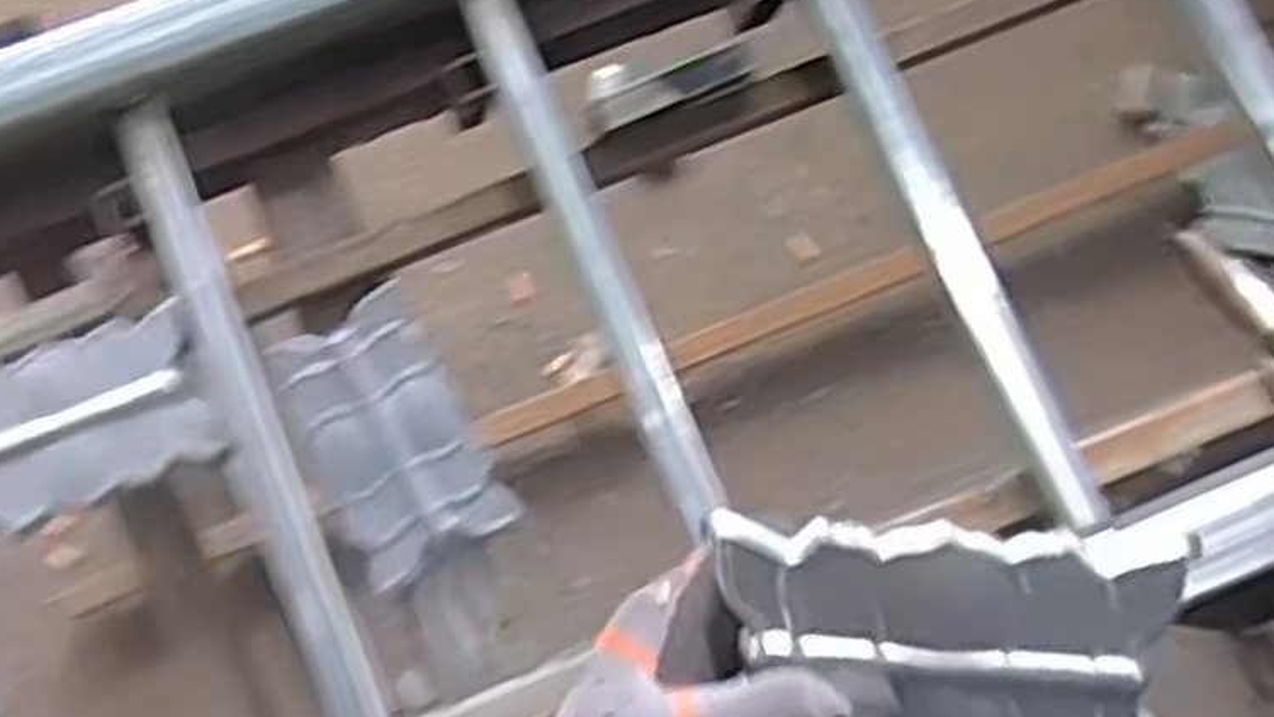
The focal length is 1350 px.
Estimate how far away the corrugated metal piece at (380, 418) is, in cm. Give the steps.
Endpoints: (284, 340), (418, 582)
Actual span ≈ 13.5 cm
Apparent span = √((418 − 284)² + (582 − 340)²) = 277 px
Depth = focal length × actual span ÷ apparent span = 1350 × 13.5 ÷ 277 = 65.8 cm
